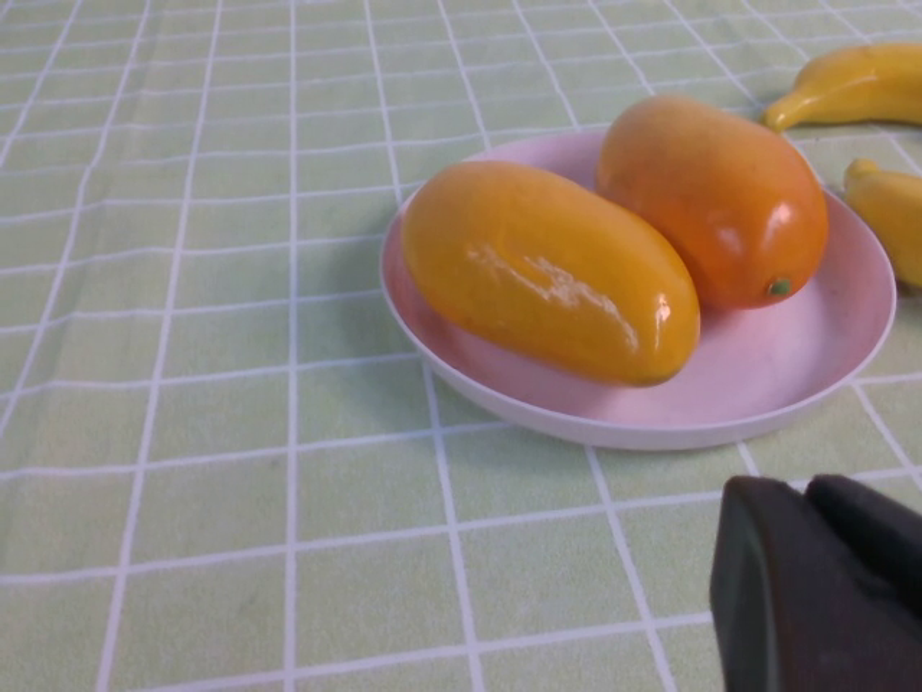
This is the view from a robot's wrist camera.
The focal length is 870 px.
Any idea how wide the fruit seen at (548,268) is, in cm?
6.0 centimeters
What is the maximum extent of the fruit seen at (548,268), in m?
0.107 meters
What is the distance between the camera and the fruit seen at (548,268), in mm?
267 millimeters
